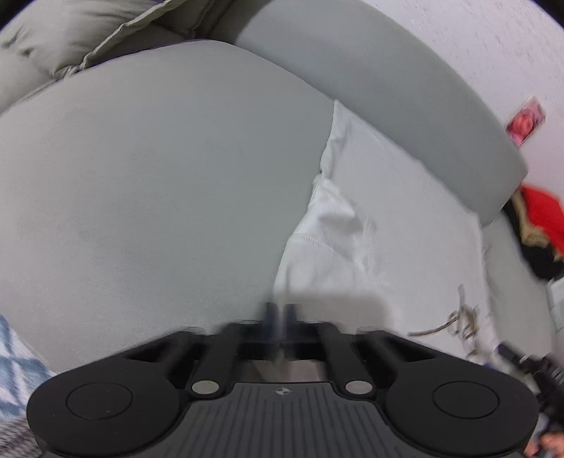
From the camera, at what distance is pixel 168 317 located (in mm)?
152

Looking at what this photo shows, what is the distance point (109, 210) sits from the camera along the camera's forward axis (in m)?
0.167

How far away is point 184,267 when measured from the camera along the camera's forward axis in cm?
17.5

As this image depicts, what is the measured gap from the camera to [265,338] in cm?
9.9

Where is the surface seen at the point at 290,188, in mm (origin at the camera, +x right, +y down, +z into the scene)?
(7, -62, 265)

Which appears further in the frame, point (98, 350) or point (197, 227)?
point (197, 227)

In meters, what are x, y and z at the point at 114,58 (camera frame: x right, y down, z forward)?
(-0.272, -0.305, 0.268)

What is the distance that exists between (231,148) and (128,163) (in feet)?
0.358

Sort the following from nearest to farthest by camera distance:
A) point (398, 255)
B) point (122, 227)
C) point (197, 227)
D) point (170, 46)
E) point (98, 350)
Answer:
point (98, 350) → point (122, 227) → point (197, 227) → point (398, 255) → point (170, 46)

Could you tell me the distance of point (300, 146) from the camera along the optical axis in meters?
0.317

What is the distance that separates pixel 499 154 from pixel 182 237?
711 millimetres

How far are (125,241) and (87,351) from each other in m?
0.082

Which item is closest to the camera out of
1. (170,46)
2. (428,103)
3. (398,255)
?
(398,255)

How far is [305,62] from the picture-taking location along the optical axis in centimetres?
46.8

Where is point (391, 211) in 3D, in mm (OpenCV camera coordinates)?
(150, -51, 342)

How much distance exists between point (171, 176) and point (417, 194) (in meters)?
0.397

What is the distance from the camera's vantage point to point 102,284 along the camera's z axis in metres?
0.141

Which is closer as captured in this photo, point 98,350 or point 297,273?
point 98,350

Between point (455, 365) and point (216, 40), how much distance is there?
645 millimetres

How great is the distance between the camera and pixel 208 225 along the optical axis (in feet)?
0.660

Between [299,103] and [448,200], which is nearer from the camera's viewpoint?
[299,103]

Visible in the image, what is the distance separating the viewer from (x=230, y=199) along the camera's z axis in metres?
0.224

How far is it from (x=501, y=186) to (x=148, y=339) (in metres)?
0.775
